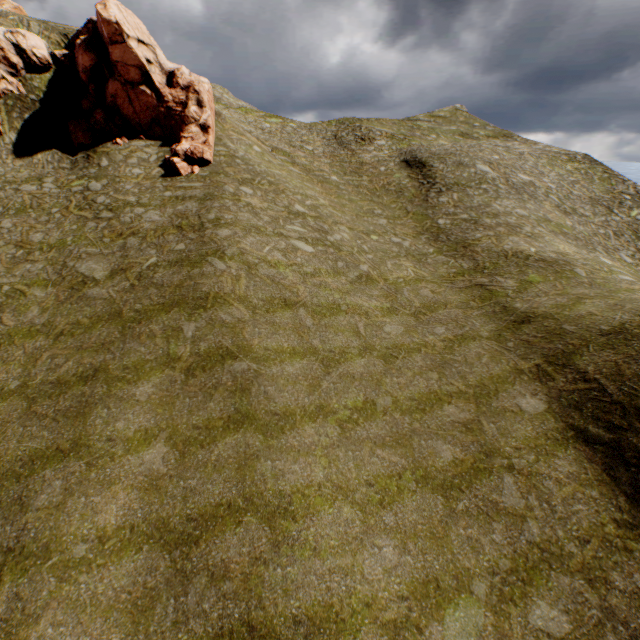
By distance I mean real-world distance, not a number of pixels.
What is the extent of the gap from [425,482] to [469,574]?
8.95ft

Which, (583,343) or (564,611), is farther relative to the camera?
(583,343)

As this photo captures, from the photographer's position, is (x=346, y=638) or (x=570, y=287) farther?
(x=570, y=287)

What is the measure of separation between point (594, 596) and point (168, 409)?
1503 centimetres

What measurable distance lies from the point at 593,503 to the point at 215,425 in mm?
13375

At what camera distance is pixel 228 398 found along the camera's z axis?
514 inches

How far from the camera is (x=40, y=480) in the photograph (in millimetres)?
10812

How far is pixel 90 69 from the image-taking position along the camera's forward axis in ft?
77.8

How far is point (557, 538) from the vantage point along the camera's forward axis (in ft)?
33.6

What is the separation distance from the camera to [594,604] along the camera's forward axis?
30.0 ft

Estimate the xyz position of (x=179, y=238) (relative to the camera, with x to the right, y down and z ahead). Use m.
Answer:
(-8.27, -4.80, 18.84)

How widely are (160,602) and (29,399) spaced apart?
9.43m

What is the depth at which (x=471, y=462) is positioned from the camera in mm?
12094

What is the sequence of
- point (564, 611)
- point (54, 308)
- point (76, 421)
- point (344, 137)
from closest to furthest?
point (564, 611), point (76, 421), point (54, 308), point (344, 137)

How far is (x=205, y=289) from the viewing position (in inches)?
641

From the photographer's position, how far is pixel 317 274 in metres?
19.4

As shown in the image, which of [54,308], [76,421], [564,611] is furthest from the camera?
[54,308]

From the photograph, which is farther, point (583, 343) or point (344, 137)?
point (344, 137)

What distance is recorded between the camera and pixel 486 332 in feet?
56.3

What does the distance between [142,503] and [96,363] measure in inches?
257

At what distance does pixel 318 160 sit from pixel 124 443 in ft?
111

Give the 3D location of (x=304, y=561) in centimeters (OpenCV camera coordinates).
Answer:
(-46, 716, 948)

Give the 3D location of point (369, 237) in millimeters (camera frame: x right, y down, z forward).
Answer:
(3812, -6353, 24641)
